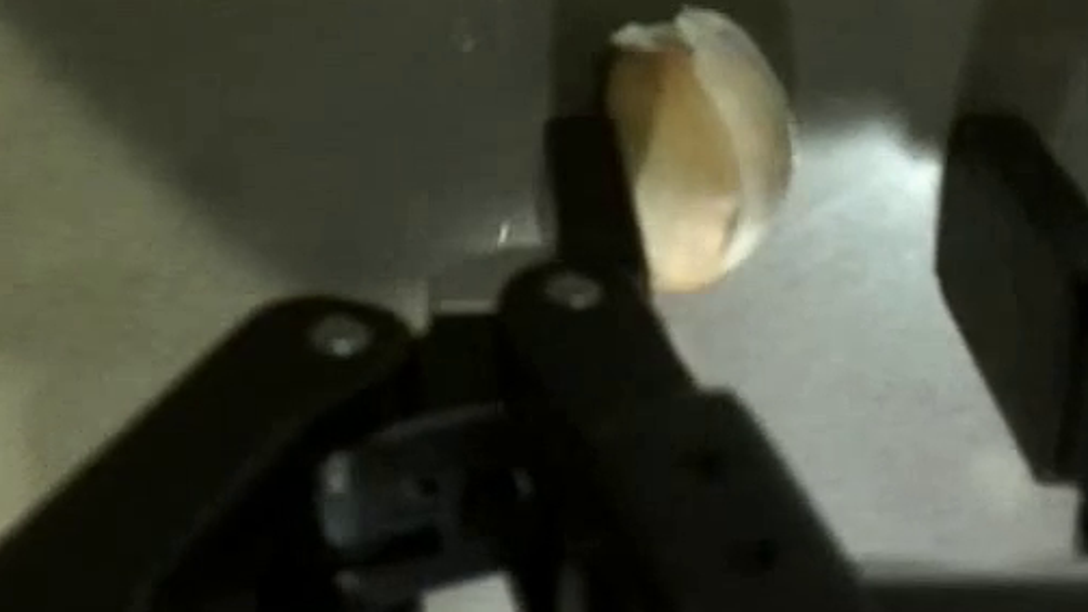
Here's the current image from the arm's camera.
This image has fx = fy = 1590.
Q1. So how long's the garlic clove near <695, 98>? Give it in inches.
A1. The maximum extent of the garlic clove near <695, 98> is roughly 1.0 in.

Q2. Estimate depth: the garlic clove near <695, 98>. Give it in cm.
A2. The estimated depth of the garlic clove near <695, 98> from the camera is 15.5 cm.

